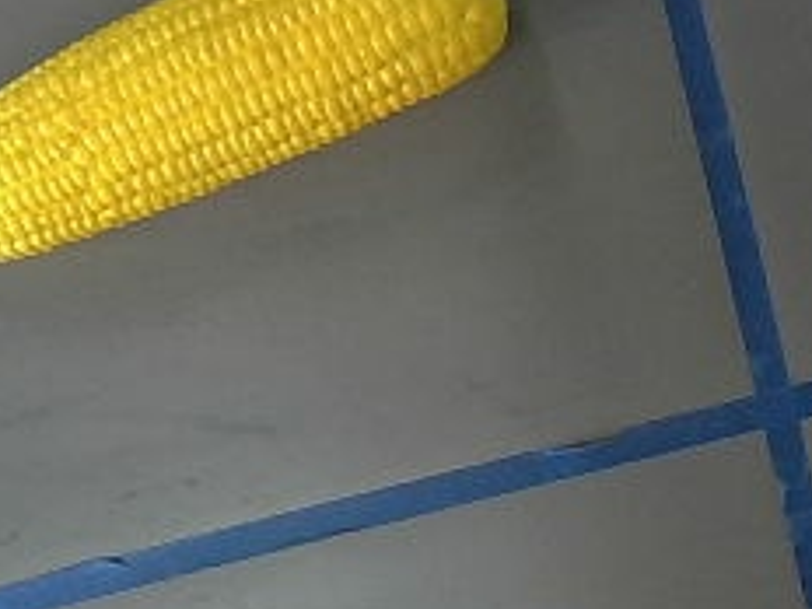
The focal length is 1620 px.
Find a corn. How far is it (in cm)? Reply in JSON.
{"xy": [372, 8], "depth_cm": 38.9}
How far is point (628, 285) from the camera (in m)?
0.44
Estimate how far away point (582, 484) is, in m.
0.45
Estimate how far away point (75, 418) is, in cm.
44.8
